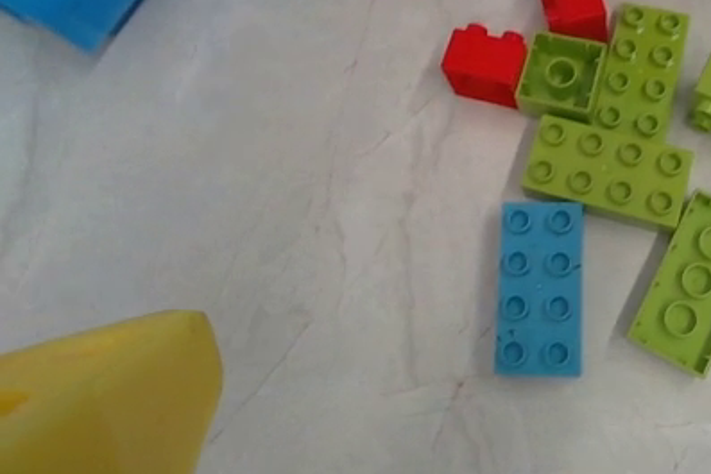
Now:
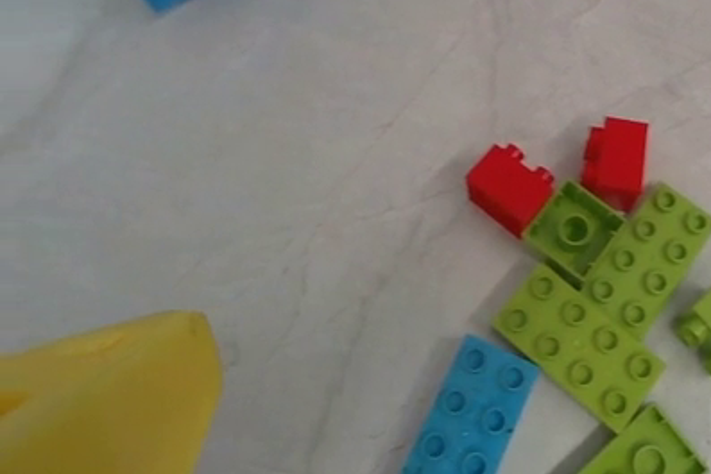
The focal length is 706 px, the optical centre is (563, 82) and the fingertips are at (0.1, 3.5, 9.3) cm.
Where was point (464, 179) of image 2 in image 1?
[441, 72]
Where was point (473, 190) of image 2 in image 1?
[453, 78]
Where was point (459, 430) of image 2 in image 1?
[532, 284]
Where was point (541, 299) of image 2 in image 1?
[557, 144]
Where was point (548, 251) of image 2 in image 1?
[546, 101]
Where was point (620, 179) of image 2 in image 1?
[583, 10]
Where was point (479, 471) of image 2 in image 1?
[565, 310]
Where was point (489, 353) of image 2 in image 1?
[530, 209]
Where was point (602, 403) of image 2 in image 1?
[650, 207]
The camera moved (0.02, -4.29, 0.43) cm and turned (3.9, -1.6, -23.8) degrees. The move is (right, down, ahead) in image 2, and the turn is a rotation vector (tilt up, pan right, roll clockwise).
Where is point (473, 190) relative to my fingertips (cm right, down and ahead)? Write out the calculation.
Same point in image 1: (453, 78)
Lens distortion: small
Without the rotation = (453, 78) rotated by (-3.9, 1.6, 23.8) degrees = (474, 85)
Parallax in y = 85 − 190 = -105 px
Pixels from centre = 85 − 82 = 3 px
Depth = (focal length × move down − pixels from centre × move ahead) ÷ parallax = (706 × (-4.29) − 3 × 0.43) ÷ (-105) = (-3028.74 − 1.29) ÷ (-105) = -3030.03 ÷ (-105) = 28.9 cm
Right of the camera = (x − centre x) × depth ÷ focal length = (473 − 563) × 28.9 ÷ 706 = -3.7 cm
Down from the camera = (y − centre y) × depth ÷ focal length = (190 − 82) × 28.9 ÷ 706 = 4.4 cm
Offset = (right, down, depth) − fingertips = (-3.7, 4.4, 28.9) − (0.1, 3.5, 9.3) = (-3.8, 0.9, 19.6) cm
Would the fingertips close on that exact spot? no
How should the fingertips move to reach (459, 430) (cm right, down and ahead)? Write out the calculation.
Same point in image 1: (532, 284)
Lens distortion: small
Without the rotation = (532, 284) rotated by (-3.9, 1.6, 23.8) degrees = (460, 309)
Parallax in y = 309 − 430 = -121 px
Pixels from centre = 309 − 82 = 227 px
Depth = (focal length × move down − pixels from centre × move ahead) ÷ parallax = (706 × (-4.29) − 227 × 0.43) ÷ (-121) = (-3028.74 − 97.61) ÷ (-121) = -3126.35 ÷ (-121) = 25.8 cm
Right of the camera = (x − centre x) × depth ÷ focal length = (459 − 563) × 25.8 ÷ 706 = -3.8 cm
Down from the camera = (y − centre y) × depth ÷ focal length = (430 − 82) × 25.8 ÷ 706 = 12.7 cm
Offset = (right, down, depth) − fingertips = (-3.8, 12.7, 25.8) − (0.1, 3.5, 9.3) = (-3.9, 9.2, 16.5) cm
Would the fingertips close on that exact spot? no
